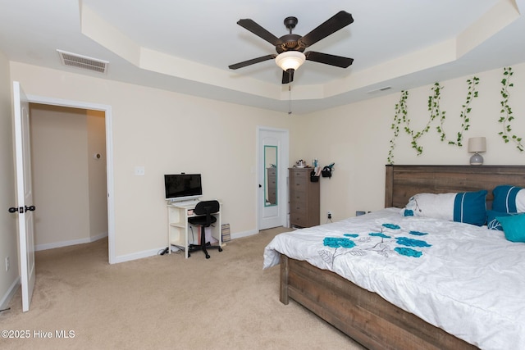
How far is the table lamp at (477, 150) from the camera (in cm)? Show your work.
Edges: (477, 136), (477, 165)
Actual size ≈ 33.6 cm
Size in pixels = 165 - 136 = 29 px
Focal length ≈ 240 px
Depth = focal length · actual size / size in pixels = 240 · 33.6 / 29 = 278.1 cm
